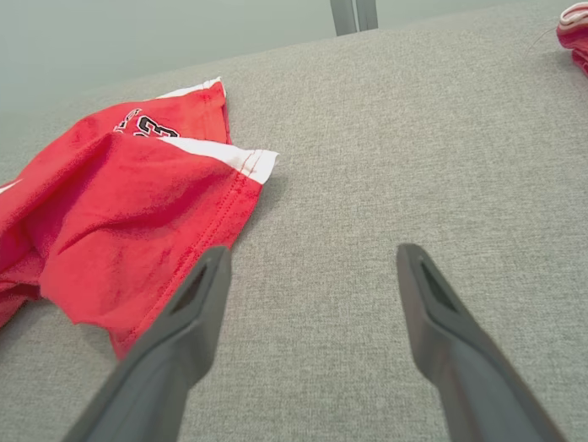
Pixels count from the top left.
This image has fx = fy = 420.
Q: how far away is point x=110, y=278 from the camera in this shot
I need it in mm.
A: Roughly 203 mm from the viewpoint.
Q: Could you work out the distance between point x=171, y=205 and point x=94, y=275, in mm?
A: They're about 55 mm apart.
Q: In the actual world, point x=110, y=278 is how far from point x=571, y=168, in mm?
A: Around 249 mm, point to point.
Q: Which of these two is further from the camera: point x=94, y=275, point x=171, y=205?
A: Point x=171, y=205 is farther.
